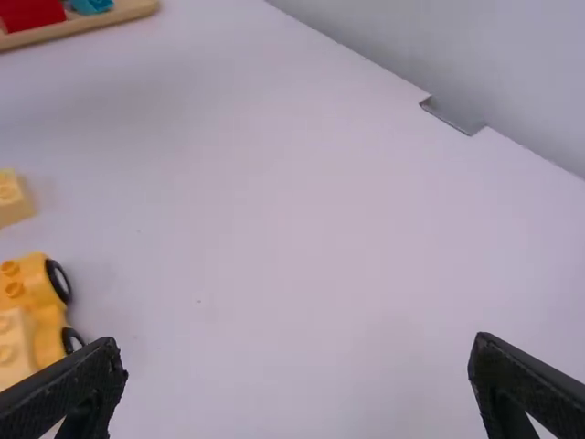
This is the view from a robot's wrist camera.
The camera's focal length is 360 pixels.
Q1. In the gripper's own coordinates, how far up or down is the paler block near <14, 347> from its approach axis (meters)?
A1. down: 0.049

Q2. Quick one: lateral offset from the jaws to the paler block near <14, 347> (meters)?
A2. left: 0.128

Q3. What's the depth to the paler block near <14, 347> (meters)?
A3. 0.162

